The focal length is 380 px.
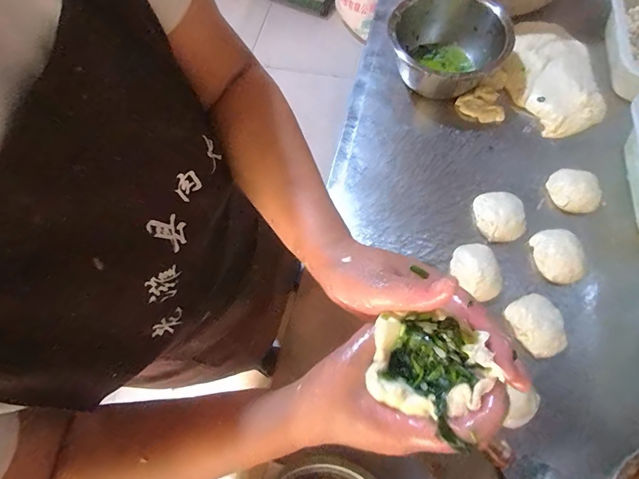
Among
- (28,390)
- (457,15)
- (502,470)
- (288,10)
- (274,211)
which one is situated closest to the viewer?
(28,390)

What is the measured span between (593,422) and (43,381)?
0.626m

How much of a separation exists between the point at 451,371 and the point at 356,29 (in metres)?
1.986

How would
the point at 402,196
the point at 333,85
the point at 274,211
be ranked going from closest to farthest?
the point at 274,211 < the point at 402,196 < the point at 333,85

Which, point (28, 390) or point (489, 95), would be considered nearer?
point (28, 390)

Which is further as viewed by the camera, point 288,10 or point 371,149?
point 288,10

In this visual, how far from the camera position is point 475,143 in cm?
65.1

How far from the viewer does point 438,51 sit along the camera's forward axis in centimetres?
72.0

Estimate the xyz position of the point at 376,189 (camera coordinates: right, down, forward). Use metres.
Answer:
(0.093, -0.083, 0.615)

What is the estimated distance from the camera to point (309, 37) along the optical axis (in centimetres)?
218.4

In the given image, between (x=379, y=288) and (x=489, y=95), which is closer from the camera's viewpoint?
(x=379, y=288)

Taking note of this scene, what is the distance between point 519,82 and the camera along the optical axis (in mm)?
665

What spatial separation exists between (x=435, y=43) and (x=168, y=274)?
0.688 m

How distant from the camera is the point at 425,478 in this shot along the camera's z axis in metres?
0.460

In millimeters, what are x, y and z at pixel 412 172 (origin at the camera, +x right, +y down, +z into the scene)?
(156, -112, 630)

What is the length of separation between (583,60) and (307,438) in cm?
76.4

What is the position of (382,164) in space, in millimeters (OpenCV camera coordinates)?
(105, -125, 630)

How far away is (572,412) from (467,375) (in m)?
0.432

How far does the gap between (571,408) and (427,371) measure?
17.26 inches

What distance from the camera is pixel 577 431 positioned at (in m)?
0.511

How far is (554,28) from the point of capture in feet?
2.331

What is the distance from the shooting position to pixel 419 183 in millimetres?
620

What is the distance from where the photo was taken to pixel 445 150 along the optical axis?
65.2 centimetres
